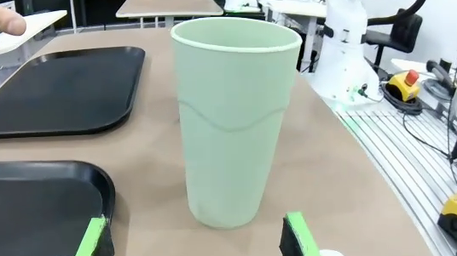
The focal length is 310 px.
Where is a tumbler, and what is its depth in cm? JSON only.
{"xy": [234, 120], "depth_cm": 19.2}
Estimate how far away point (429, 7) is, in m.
2.08
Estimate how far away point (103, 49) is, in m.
0.65
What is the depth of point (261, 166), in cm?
22.7
